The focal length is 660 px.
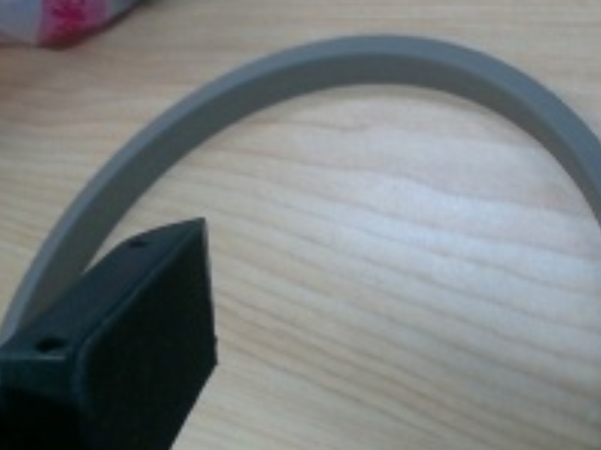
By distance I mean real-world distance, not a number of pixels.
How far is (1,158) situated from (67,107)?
39 millimetres

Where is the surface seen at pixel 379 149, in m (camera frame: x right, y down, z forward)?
(0.026, -0.025, 0.214)

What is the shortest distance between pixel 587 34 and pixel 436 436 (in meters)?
0.129

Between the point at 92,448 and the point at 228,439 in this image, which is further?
the point at 228,439

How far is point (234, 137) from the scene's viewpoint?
250 millimetres

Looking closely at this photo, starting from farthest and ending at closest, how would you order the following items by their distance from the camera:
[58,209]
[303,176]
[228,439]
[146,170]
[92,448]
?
[58,209] → [146,170] → [303,176] → [228,439] → [92,448]

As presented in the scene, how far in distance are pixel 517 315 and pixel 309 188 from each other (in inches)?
3.33

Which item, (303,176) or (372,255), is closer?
(372,255)

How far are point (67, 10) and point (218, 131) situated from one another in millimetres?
108

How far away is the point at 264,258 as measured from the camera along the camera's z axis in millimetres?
217

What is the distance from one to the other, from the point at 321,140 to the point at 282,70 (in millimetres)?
30

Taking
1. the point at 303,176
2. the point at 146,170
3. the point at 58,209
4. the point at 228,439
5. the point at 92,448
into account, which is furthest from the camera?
the point at 58,209

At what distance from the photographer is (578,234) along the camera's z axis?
16.7cm

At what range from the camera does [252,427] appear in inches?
7.48

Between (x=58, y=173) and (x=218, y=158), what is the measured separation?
0.084 metres

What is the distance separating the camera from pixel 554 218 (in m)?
0.172

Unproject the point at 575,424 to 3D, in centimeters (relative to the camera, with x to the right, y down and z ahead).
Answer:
(6.5, 4.7, 14.6)

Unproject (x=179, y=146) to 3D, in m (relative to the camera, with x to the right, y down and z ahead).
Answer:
(-0.044, -0.030, 0.256)

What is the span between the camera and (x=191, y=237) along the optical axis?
0.096 m

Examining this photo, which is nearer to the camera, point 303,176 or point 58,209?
point 303,176

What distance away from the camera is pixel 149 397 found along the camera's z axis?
0.271 feet

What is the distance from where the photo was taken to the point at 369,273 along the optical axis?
0.194 m

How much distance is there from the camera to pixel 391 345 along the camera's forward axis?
7.08 inches
